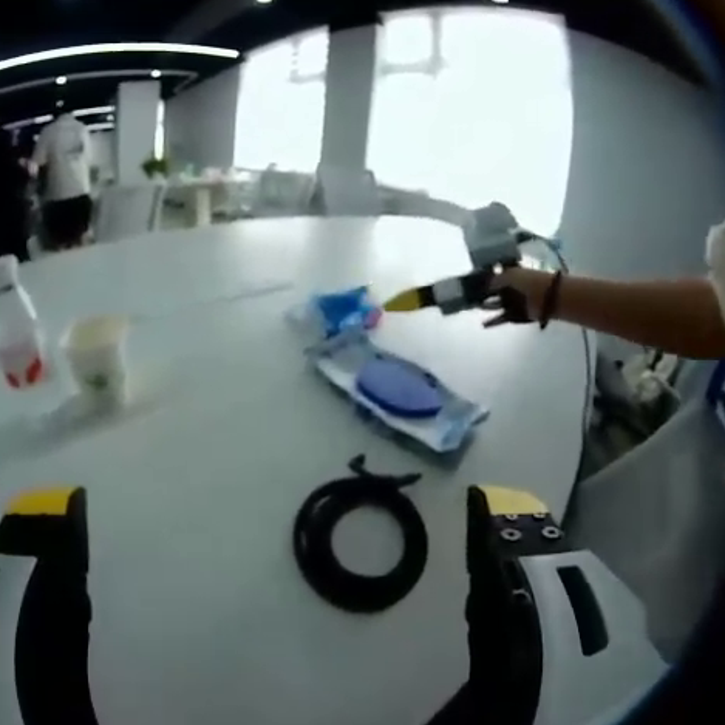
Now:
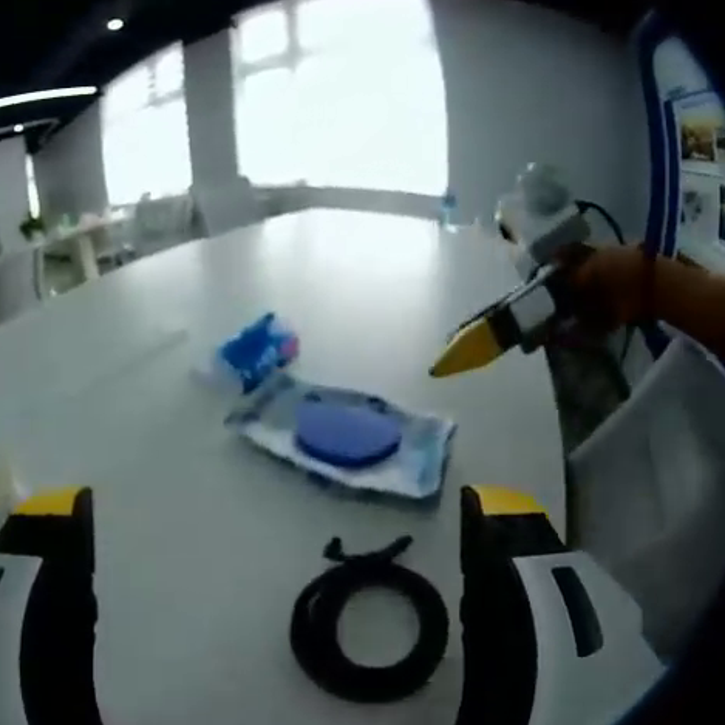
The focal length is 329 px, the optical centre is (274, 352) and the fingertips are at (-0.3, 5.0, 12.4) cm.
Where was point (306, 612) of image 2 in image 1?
[312, 511]
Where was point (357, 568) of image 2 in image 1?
[369, 485]
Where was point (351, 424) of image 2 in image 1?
[403, 384]
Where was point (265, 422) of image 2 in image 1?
[336, 361]
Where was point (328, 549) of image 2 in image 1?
[353, 461]
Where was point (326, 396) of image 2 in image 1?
[390, 360]
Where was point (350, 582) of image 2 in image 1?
[358, 495]
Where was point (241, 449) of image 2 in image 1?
[311, 373]
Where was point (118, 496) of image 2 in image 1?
[200, 387]
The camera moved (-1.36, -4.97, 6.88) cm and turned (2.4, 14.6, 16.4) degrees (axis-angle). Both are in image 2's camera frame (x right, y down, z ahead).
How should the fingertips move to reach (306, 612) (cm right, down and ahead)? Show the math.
In image 1: (312, 511)
Lens distortion: too large to triangulate
Depth ≈ 16.0 cm
Right of the camera ≈ 2.1 cm
Down from the camera ≈ 16.6 cm
Offset = (right, down, depth) − fingertips = (2.1, 16.6, 16.0) − (-0.3, 5.0, 12.4) = (2.4, 11.6, 3.6) cm
Between the fingers? no
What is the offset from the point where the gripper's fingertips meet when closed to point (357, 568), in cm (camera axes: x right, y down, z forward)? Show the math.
In image 1: (369, 485)
Lens distortion: too large to triangulate
Depth ≈ 18.5 cm
Right of the camera ≈ 5.7 cm
Down from the camera ≈ 14.8 cm
Offset = (right, down, depth) − fingertips = (5.7, 14.8, 18.5) − (-0.3, 5.0, 12.4) = (6.0, 9.8, 6.1) cm
Between the fingers? no
